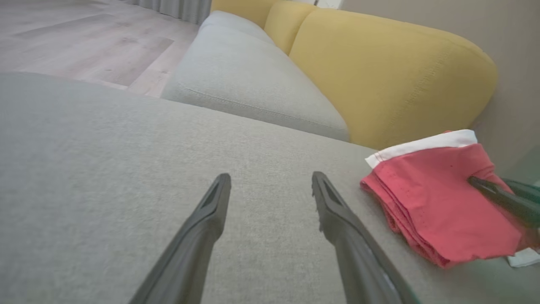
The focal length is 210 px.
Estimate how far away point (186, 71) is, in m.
0.54
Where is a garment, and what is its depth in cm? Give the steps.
Location: (438, 202)
Edges: (426, 149), (456, 263)
Apparent span = √((456 − 426)² + (263 − 149)²) = 118 px
True span ≈ 12.5 cm
Distance = focal length × true span / apparent span = 210 × 12.5 / 118 = 22.2 cm
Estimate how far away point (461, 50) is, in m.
0.50
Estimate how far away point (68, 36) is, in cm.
124.7
